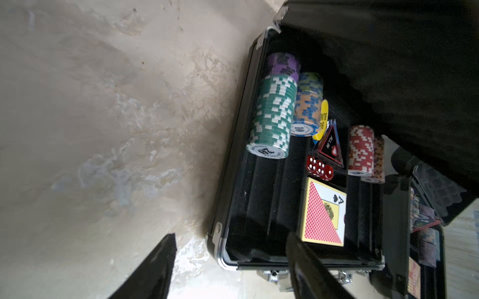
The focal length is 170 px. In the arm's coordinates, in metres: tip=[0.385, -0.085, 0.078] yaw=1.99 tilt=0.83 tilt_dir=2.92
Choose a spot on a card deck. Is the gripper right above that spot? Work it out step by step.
Card deck: at (323, 215)
Going straight down, the gripper lands at: (193, 217)
Offset right in the image ≈ 0.157 m
Offset up in the image ≈ -0.013 m
Image right, in the arm's axes = (cos(yaw), sin(yaw)) = (cos(1.99), sin(1.99)) = (-0.407, 0.913)
Image up, in the arm's axes = (-sin(yaw), cos(yaw)) = (-0.913, -0.407)
Move = offset right × image right + offset up × image up = 0.157 × (-0.407, 0.913) + (-0.013) × (-0.913, -0.407) = (-0.052, 0.149) m
Goal = tip + move = (0.385, -0.085) + (-0.052, 0.149) = (0.333, 0.064) m
Distance to move = √((-0.052)² + 0.149²) = 0.158 m
Lined up (within 0.02 m)? 0.158 ≥ 0.02, so no
